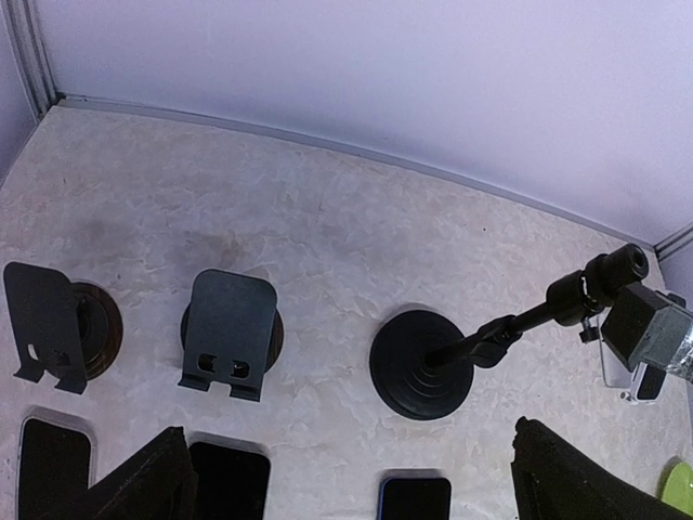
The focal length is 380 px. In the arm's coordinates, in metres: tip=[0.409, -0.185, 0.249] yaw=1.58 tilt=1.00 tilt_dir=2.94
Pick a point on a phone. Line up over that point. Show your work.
Phone: at (407, 498)
Spot straight below the gripper: (265, 452)
Gap right in the image: about 0.127 m
Gap up in the image: about -0.045 m
Image right, in the arm's axes = (cos(yaw), sin(yaw)) = (cos(1.58), sin(1.58)) = (-0.009, 1.000)
Image up, in the arm's axes = (-sin(yaw), cos(yaw)) = (-1.000, -0.009)
Move = gap right * image right + gap up * image up = 0.127 * (-0.009, 1.000) + (-0.045) * (-1.000, -0.009) = (0.044, 0.127) m
Target = tip + move = (0.409, -0.185) + (0.044, 0.127) = (0.453, -0.058) m
Length of the move = sqrt(0.044^2 + 0.127^2) = 0.134 m
Lined up before the move (within 0.02 m)? 0.134 >= 0.02, so no
